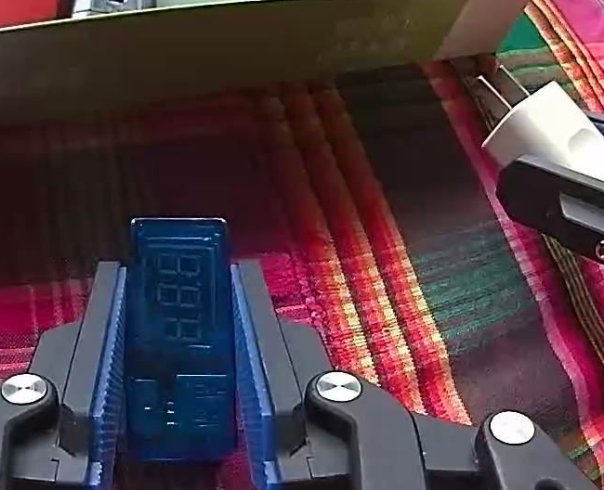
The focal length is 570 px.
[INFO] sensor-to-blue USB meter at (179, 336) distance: 114 millimetres
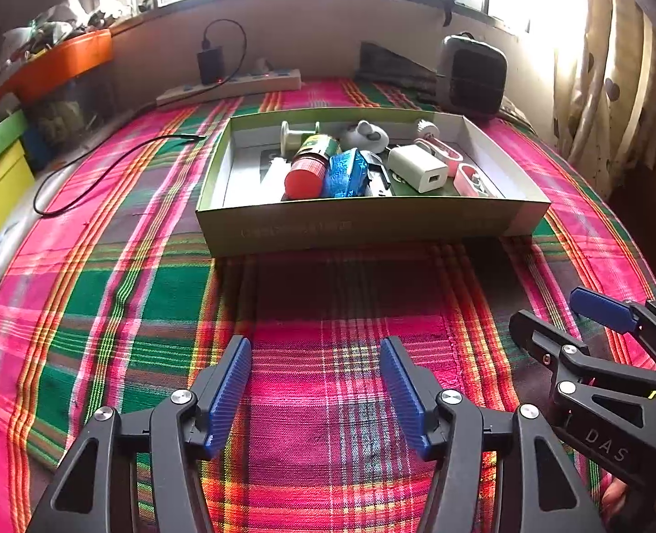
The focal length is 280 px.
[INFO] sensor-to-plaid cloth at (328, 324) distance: 134 millimetres
